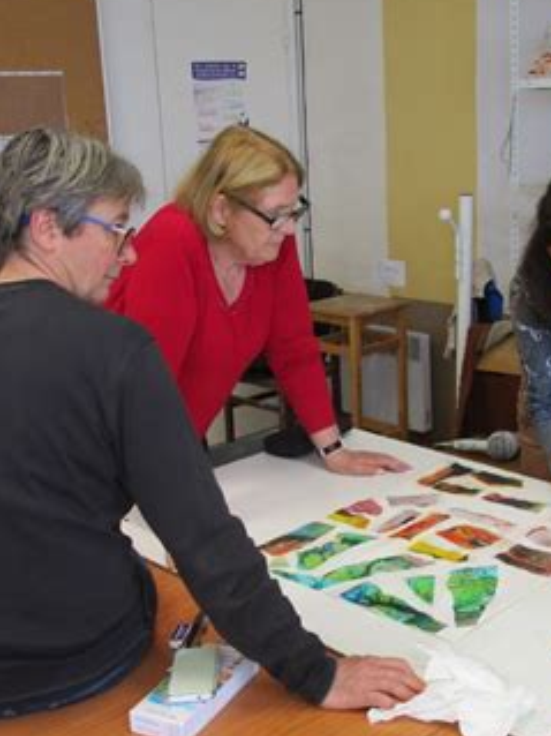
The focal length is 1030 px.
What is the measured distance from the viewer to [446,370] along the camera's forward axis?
4.28 m

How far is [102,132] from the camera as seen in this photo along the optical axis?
4197 mm

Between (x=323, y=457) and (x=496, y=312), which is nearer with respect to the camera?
(x=323, y=457)

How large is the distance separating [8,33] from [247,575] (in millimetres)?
3131

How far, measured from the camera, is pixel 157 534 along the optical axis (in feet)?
4.08

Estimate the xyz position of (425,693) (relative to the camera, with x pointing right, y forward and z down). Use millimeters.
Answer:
(191, 1296, 415)

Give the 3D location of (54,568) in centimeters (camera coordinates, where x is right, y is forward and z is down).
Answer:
(-26, 124, 24)

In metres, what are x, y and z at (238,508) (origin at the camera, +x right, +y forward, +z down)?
(-0.07, 1.95, 0.27)

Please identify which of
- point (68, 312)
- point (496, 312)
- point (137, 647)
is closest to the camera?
point (68, 312)

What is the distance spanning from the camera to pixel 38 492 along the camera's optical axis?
120 centimetres

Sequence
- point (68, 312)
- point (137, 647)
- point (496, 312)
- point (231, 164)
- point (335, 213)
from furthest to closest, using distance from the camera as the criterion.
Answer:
point (335, 213)
point (496, 312)
point (231, 164)
point (137, 647)
point (68, 312)

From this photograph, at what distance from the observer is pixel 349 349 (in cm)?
401

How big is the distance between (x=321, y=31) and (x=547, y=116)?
136cm

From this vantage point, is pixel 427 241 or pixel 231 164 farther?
pixel 427 241

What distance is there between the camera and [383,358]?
4.45 metres

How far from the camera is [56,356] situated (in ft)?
3.81

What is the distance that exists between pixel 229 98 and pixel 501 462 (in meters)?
2.84

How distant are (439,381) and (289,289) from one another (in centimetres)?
229

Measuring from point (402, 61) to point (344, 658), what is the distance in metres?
3.35

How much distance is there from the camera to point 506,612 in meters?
1.49

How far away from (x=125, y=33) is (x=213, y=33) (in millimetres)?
434

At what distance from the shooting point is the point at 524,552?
168cm

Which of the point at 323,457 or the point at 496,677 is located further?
the point at 323,457
